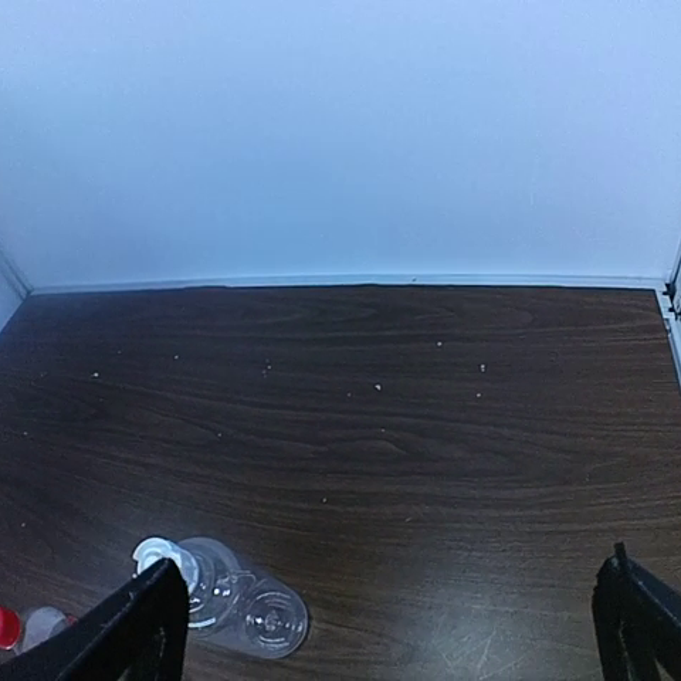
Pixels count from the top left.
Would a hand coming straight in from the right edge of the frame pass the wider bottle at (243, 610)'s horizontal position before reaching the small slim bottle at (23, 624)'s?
yes
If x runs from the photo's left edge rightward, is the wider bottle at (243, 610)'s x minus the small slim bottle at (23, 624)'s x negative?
no
